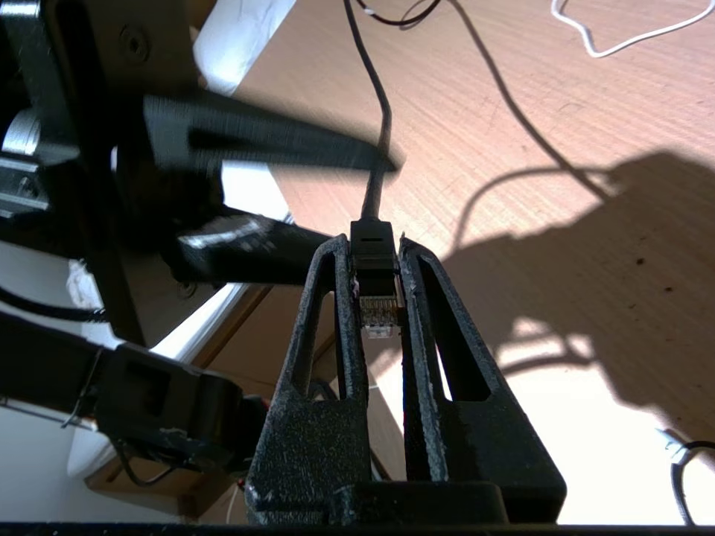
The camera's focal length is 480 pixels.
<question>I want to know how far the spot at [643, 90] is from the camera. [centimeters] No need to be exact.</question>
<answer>33cm</answer>
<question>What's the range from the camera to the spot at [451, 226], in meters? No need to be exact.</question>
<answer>0.42m</answer>
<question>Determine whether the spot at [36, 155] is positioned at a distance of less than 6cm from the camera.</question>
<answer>no</answer>
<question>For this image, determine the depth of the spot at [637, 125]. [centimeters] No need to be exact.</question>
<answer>33cm</answer>
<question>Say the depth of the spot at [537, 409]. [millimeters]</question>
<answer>308mm</answer>
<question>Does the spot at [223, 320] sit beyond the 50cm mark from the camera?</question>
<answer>yes</answer>
